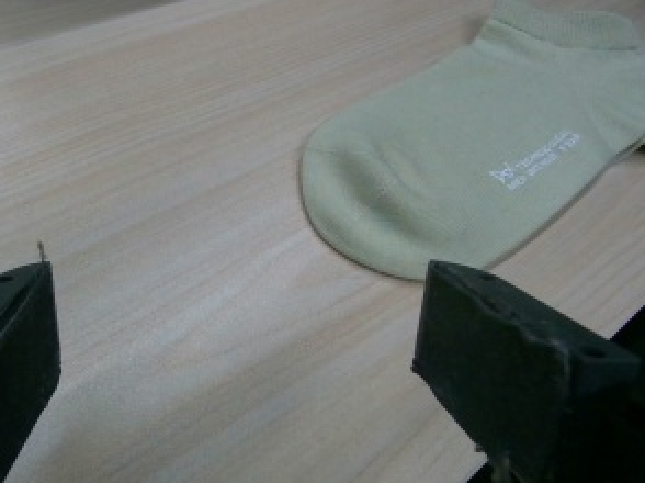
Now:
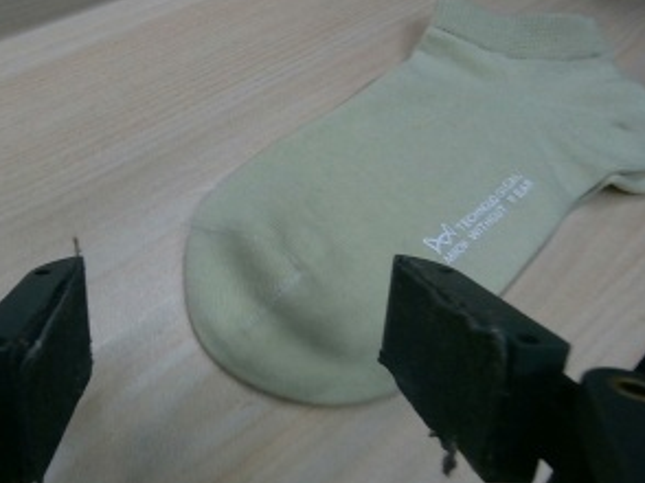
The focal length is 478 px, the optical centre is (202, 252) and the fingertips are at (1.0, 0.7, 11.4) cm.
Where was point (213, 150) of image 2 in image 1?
[317, 98]
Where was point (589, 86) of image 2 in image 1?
[627, 71]
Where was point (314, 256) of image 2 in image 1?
[404, 172]
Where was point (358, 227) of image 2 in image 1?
[438, 157]
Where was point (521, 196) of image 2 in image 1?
[570, 146]
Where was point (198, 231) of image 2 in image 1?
[312, 152]
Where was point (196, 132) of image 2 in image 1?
[302, 85]
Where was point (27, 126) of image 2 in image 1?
[167, 73]
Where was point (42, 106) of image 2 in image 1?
[178, 60]
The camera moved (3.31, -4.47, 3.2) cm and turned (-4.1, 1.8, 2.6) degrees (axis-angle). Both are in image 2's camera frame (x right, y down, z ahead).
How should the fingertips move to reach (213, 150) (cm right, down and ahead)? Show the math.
In image 1: (317, 98)
Lens distortion: small
Without the rotation = (317, 98) rotated by (4.1, -1.8, -2.6) degrees = (296, 56)
Disparity in y = 56 - 150 = -94 px
Pixels from centre = 56 - 252 = -196 px
Depth = (focal length * move down - pixels from centre * move ahead) / disparity = (478 * (-4.47) - (-196) * 3.2) / (-94) = (-2136.66 - (-627.2)) / (-94) = -1509.46 / (-94) = 16.1 cm
Right of the camera = (x - centre x) * depth / focal length = (213 - 202) * 16.1 / 478 = 0.4 cm
Down from the camera = (y - centre y) * depth / focal length = (150 - 252) * 16.1 / 478 = -3.4 cm
From the fingertips = (right, down, depth) - fingertips = (0.4, -3.4, 16.1) - (1.0, 0.7, 11.4) = (-0.6, -4.1, 4.7) cm
Would the fingertips close on that exact spot? no
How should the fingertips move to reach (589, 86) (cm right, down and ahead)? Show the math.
In image 1: (627, 71)
Lens distortion: small
Without the rotation = (627, 71) rotated by (4.1, -1.8, -2.6) degrees = (604, 17)
Disparity in y = 17 - 86 = -69 px
Pixels from centre = 17 - 252 = -235 px
Depth = (focal length * move down - pixels from centre * move ahead) / disparity = (478 * (-4.47) - (-235) * 3.2) / (-69) = (-2136.66 - (-752)) / (-69) = -1384.66 / (-69) = 20.1 cm
Right of the camera ≈ 16.5 cm
Down from the camera ≈ -7.1 cm
From the fingertips = (right, down, depth) - fingertips = (16.5, -7.1, 20.1) - (1.0, 0.7, 11.4) = (15.5, -7.8, 8.7) cm
Would the fingertips close on that exact spot? no
